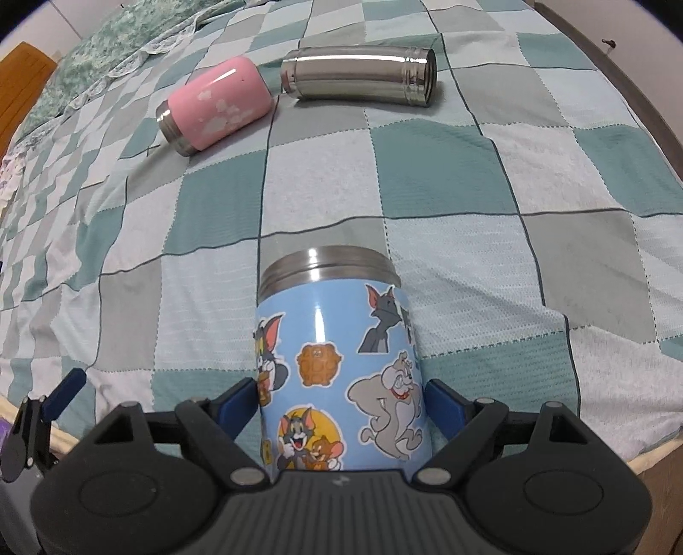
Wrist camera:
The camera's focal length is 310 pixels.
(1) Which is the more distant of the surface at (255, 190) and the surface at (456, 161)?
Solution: The surface at (255, 190).
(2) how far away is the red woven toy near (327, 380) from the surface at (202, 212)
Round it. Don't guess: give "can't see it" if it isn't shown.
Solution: can't see it
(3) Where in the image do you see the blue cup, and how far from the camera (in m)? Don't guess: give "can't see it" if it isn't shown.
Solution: (337, 375), 0.11 m
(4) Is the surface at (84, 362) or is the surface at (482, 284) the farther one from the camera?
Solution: The surface at (84, 362).
